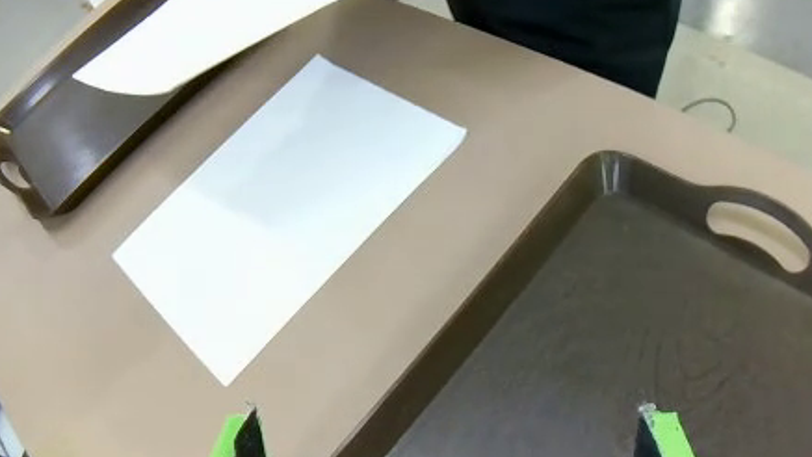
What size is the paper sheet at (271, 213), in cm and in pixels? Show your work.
Real size ≈ 29.5 cm
Opposite edges: (167, 322), (388, 93)
Size in the image = √((388 − 167)² + (322 − 93)²) = 318 px
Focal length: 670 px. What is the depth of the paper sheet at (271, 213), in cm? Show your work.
Depth = focal length × real size ÷ size in the image = 670 × 29.5 ÷ 318 = 62.2 cm
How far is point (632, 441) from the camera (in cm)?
39.8
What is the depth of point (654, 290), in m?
0.461
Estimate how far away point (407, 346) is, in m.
0.485
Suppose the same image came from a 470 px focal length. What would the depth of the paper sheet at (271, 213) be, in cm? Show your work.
Depth = focal length × real size ÷ size in the image = 470 × 29.5 ÷ 318 = 43.6 cm
